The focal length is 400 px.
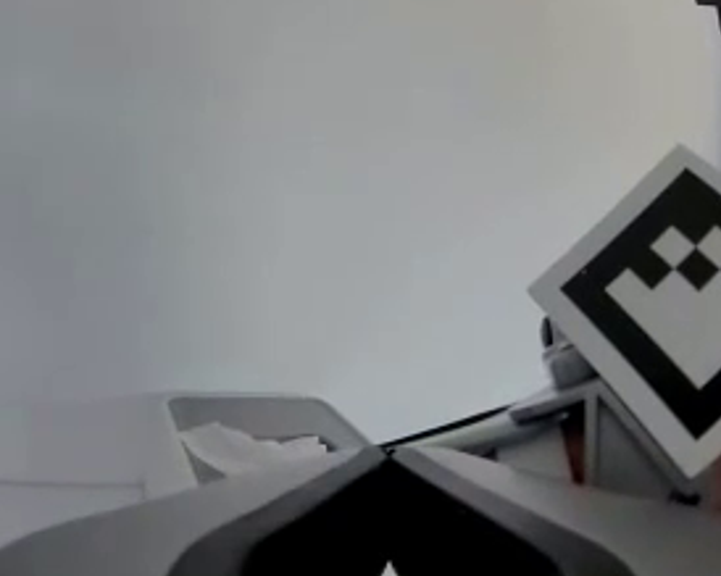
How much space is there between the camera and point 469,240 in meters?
0.386

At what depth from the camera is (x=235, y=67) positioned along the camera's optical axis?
0.230 m

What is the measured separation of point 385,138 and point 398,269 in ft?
0.375

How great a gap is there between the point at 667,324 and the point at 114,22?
297mm

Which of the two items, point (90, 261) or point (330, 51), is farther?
point (330, 51)

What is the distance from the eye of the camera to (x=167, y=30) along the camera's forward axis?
0.658 feet

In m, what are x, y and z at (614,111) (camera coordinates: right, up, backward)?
(0.387, 0.261, -0.501)

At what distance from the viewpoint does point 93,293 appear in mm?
218

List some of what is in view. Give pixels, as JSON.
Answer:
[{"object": "box", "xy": [253, 424]}]

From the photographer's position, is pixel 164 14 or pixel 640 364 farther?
pixel 164 14

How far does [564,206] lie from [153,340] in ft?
1.561

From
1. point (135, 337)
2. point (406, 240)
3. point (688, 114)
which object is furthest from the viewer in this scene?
point (688, 114)

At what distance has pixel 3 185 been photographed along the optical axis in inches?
6.88

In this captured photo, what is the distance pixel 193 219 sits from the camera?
0.244 m

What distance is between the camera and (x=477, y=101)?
1.136 feet

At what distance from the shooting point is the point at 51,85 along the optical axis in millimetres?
175

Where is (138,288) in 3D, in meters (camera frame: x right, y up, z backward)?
(-0.140, -0.002, -0.234)

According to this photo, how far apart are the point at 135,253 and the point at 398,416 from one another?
280 mm
